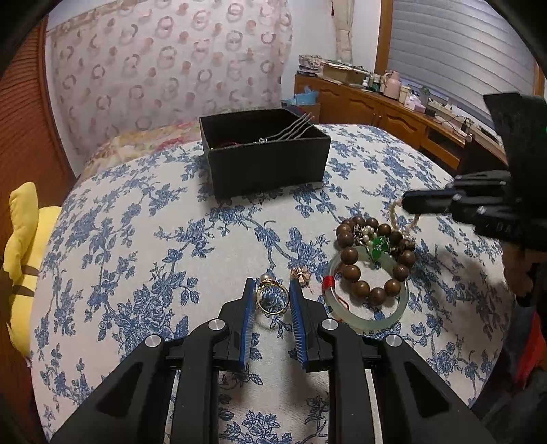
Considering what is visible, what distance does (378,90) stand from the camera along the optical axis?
135.3 cm

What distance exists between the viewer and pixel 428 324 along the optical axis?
12.1cm

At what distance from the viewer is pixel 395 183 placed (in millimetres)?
251

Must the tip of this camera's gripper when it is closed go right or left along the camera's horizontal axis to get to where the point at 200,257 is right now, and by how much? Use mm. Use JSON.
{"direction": "left", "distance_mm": 58}

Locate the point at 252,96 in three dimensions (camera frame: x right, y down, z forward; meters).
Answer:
(-0.206, -1.374, 1.797)

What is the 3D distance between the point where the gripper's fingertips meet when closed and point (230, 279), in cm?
3.7

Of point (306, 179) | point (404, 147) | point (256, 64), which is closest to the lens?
point (306, 179)

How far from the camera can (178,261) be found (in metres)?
0.157

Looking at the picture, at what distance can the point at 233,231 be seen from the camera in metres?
0.182

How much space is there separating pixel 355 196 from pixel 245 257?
145 millimetres

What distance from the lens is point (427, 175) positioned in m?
0.290

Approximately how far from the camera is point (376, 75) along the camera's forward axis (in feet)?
4.359

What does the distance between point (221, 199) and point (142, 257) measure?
98 mm

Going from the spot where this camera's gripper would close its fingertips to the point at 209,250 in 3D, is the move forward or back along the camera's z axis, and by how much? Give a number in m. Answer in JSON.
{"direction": "forward", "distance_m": 0.036}

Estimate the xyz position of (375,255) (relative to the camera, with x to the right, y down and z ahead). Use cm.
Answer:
(8.4, 1.9, 15.8)

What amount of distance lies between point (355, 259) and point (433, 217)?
0.161 metres

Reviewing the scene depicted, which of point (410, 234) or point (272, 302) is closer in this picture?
point (272, 302)

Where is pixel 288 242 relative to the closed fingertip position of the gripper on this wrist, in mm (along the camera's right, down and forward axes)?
(13, -27, 46)

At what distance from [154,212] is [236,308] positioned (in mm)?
160

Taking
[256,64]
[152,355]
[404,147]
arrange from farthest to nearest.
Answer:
[256,64], [404,147], [152,355]

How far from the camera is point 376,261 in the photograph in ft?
0.533

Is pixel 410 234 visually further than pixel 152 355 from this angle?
Yes

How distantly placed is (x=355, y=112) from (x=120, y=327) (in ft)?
5.913

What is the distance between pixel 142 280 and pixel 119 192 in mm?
159

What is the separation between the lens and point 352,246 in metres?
0.165

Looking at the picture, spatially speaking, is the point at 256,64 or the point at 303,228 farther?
the point at 256,64

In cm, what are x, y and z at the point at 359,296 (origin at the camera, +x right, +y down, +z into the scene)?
(6.1, 4.5, 13.5)
